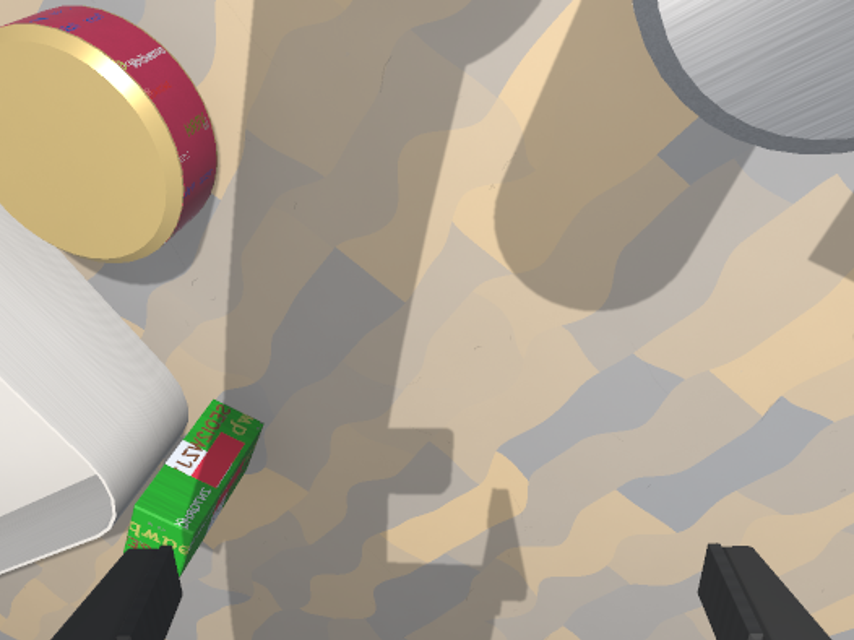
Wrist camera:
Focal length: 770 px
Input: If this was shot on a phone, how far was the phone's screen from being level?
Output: 36 degrees
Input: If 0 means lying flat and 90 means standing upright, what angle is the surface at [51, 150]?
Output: 0 degrees
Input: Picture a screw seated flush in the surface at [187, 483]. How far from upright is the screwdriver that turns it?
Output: 90 degrees
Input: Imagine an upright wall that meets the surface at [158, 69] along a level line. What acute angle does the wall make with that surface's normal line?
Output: 90 degrees
